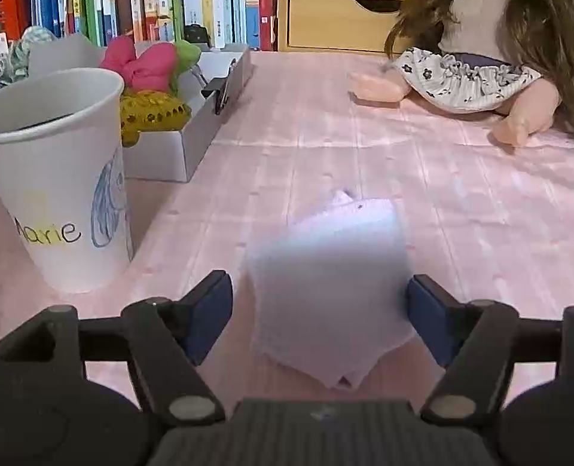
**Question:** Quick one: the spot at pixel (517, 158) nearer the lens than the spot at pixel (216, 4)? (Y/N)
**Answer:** Y

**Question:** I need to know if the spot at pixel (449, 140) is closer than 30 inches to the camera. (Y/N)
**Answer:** Y

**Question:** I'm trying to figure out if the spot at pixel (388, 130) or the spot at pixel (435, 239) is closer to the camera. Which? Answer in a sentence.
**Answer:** The spot at pixel (435, 239) is closest.

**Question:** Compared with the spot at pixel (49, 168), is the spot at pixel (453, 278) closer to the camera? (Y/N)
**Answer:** N

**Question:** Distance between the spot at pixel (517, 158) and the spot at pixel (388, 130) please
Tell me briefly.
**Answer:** About 4.1 inches.

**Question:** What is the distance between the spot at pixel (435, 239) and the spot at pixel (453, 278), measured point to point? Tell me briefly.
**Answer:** Around 1.2 inches.

